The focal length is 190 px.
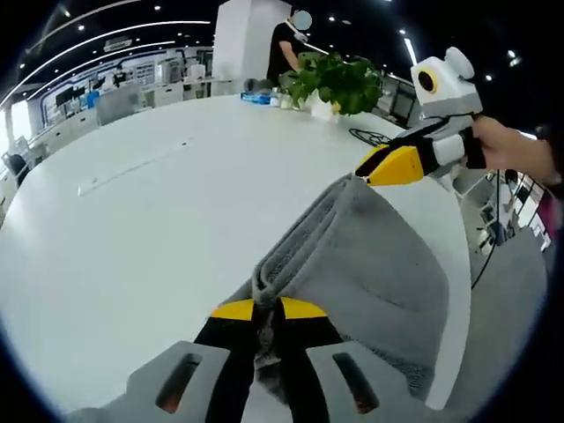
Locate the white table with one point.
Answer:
(150, 211)

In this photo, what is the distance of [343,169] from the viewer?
337 millimetres

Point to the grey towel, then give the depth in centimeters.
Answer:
(361, 264), 15.3 centimeters

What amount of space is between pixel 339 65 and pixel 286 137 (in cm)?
35.5

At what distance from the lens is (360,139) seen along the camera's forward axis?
0.533 m

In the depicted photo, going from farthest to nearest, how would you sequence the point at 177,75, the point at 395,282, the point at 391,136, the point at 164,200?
the point at 177,75 > the point at 391,136 > the point at 164,200 > the point at 395,282

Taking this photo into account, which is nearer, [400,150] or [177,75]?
[400,150]

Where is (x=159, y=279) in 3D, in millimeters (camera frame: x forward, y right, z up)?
(136, -104, -58)

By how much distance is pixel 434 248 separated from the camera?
8.38 inches

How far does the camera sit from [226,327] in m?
0.071

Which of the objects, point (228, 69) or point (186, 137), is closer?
point (186, 137)

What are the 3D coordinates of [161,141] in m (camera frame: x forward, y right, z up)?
(0.340, -0.257, 0.166)

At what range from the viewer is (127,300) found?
0.113 meters

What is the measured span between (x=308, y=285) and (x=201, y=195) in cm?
17.0

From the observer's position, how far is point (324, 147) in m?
0.407

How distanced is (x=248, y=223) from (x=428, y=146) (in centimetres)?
19.7

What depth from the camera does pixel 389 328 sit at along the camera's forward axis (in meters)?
0.108

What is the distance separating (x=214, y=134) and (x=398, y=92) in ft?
21.521

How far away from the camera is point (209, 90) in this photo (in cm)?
288.0
